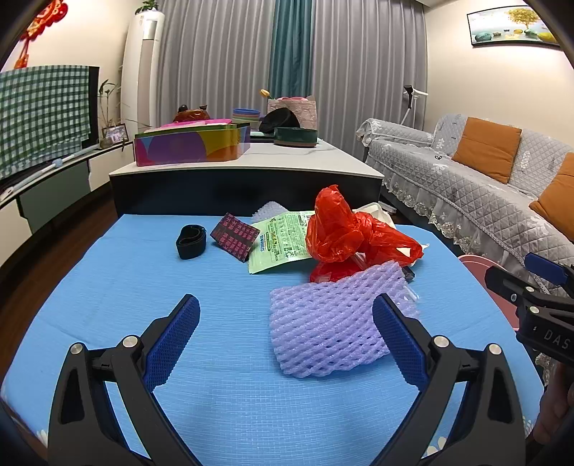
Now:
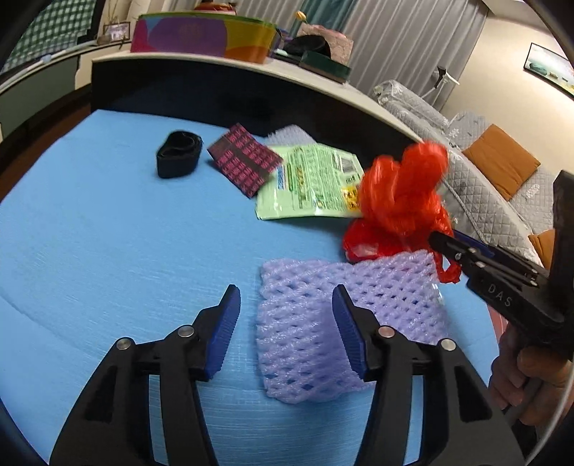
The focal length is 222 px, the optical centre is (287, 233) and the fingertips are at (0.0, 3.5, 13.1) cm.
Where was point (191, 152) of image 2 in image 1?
[199, 239]
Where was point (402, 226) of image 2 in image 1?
[339, 254]
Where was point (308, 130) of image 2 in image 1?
[283, 201]
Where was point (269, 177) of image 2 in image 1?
[254, 245]
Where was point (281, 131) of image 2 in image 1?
[262, 208]
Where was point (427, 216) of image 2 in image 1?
[354, 239]
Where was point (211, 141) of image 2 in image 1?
[211, 228]
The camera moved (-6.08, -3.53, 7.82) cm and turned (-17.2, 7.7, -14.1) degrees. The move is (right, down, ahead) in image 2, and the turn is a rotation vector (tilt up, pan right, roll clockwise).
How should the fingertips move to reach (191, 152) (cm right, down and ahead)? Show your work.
In image 1: (199, 239)
Lens distortion: too large to triangulate
Depth: about 18.8 cm
Right of the camera: about -9.3 cm
Down from the camera: about -7.8 cm
Offset = (right, down, depth) - fingertips = (-9.3, -7.8, 18.8) - (0.0, 3.5, 13.1) = (-9.3, -11.3, 5.7) cm
Between the fingers? no
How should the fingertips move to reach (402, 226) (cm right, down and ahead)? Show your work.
In image 1: (339, 254)
Lens distortion: too large to triangulate
Depth: about 15.2 cm
Right of the camera: about 8.7 cm
Down from the camera: about -0.5 cm
Offset = (right, down, depth) - fingertips = (8.7, -0.5, 15.2) - (0.0, 3.5, 13.1) = (8.7, -4.0, 2.1) cm
Between the fingers? no
